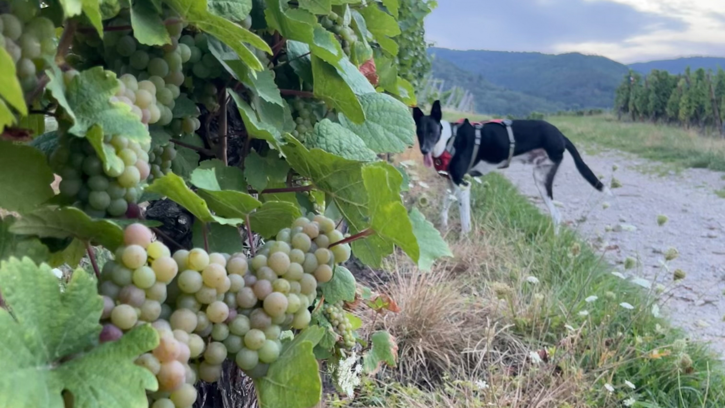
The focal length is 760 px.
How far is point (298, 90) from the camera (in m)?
0.890
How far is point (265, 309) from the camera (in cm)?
74.8
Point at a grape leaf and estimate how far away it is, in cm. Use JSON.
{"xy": [70, 226], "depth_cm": 71.9}
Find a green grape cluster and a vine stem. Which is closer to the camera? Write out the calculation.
Green grape cluster: at (99, 176), depth ≈ 72.1 cm
Vine stem: at (223, 128), depth ≈ 85.5 cm
Depths: 72.1 < 85.5
Closer to the camera: green grape cluster
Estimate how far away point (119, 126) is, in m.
0.708
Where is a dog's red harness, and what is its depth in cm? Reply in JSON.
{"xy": [448, 154], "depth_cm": 270.7}
